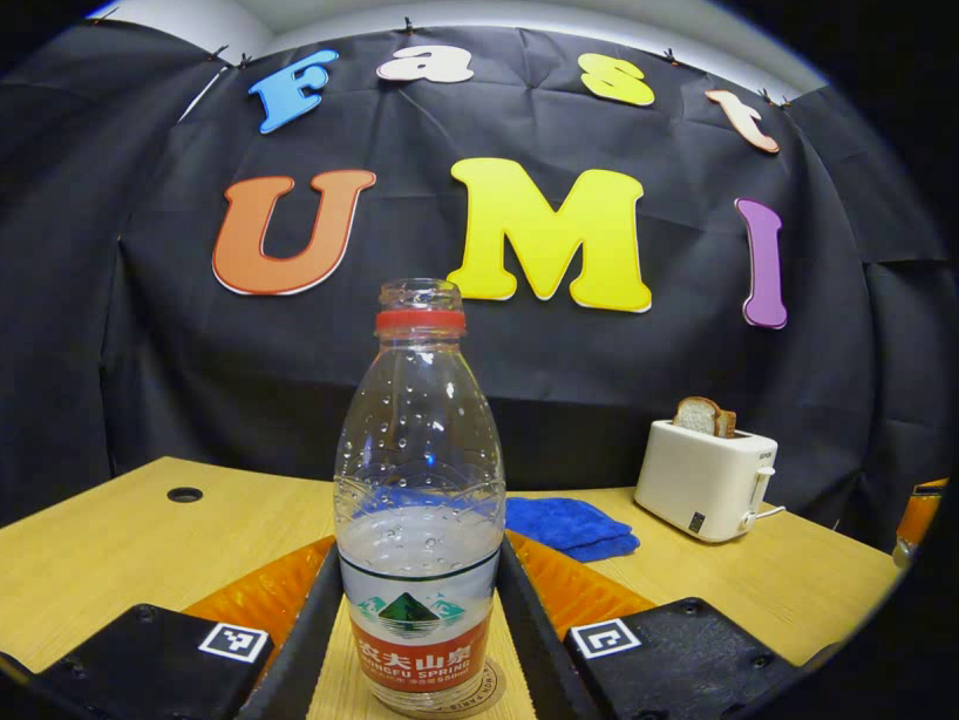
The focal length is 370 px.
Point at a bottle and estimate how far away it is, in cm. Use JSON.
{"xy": [419, 469], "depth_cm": 9.9}
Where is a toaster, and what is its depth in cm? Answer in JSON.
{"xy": [705, 471], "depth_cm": 34.7}
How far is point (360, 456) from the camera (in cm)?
10.3
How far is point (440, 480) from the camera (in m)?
0.099
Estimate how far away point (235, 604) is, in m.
0.080
